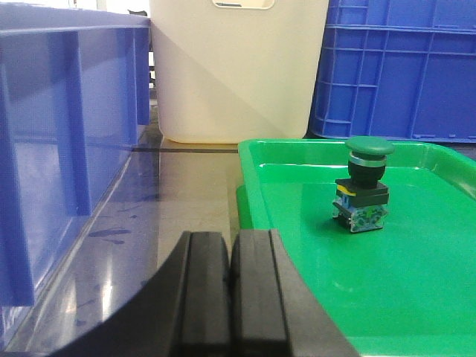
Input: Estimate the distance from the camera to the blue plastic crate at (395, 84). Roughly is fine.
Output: Around 0.53 m.
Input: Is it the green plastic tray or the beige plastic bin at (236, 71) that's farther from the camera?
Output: The beige plastic bin.
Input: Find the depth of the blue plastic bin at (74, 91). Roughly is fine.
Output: Depth: 0.26 m.
